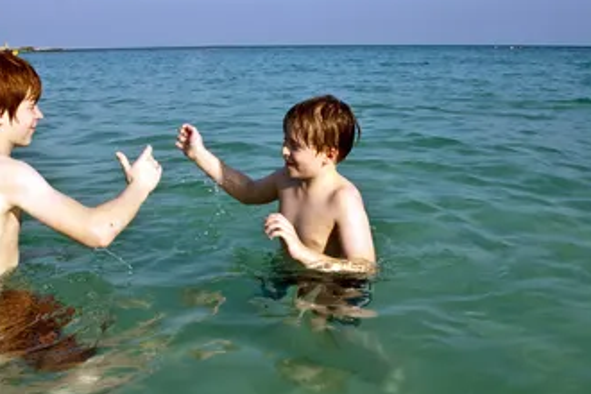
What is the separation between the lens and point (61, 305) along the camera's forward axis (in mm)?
3587

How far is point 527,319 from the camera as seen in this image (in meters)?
3.57

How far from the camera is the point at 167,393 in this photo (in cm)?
277

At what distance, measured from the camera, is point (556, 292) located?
3.92 m

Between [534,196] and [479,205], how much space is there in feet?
1.99

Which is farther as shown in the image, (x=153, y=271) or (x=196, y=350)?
(x=153, y=271)

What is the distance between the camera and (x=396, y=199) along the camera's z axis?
6181 millimetres

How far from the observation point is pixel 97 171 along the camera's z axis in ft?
24.7

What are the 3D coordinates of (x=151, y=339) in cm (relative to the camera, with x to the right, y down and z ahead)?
(-69, 68, 327)

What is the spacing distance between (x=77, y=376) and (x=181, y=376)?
43 centimetres

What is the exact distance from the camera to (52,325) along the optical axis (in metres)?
3.31

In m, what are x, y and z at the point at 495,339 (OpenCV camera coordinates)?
(0.96, 0.69, 3.35)

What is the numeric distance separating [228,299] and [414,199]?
2791 millimetres

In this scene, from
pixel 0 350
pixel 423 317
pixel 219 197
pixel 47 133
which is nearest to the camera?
pixel 0 350

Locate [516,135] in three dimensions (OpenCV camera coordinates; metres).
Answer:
(3.11, -0.87, 9.81)

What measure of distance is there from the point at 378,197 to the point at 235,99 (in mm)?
9822

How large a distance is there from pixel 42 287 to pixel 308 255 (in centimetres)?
152

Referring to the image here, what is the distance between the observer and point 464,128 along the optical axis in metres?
10.5

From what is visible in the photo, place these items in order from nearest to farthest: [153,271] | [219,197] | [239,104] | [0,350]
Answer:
[0,350] < [153,271] < [219,197] < [239,104]

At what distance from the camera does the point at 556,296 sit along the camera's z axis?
3.87 m

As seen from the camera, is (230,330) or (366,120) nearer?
(230,330)

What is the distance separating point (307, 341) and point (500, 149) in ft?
19.6
